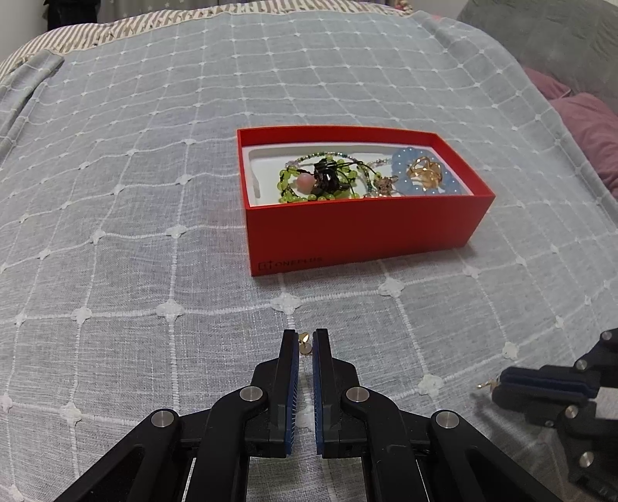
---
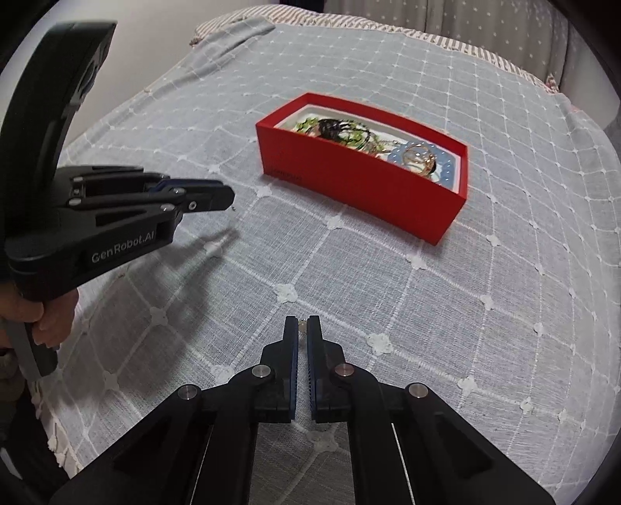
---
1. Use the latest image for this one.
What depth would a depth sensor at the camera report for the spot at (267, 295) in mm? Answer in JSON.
{"answer_mm": 161}
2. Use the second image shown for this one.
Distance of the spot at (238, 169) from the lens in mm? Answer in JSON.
{"answer_mm": 233}
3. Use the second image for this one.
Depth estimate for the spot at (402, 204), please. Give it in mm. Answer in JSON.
{"answer_mm": 166}
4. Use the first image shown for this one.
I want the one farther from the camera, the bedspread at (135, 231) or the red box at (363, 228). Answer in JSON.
{"answer": "bedspread"}
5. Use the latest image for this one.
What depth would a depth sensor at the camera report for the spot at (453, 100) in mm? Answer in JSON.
{"answer_mm": 354}
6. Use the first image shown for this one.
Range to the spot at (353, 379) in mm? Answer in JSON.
{"answer_mm": 87}
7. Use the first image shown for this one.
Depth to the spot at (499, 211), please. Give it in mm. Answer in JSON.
{"answer_mm": 250}
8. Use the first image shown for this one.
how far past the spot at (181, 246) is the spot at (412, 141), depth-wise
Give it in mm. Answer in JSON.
{"answer_mm": 38}
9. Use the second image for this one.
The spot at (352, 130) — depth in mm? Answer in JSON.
{"answer_mm": 195}
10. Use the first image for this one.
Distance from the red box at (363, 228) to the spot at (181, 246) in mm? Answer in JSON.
{"answer_mm": 127}
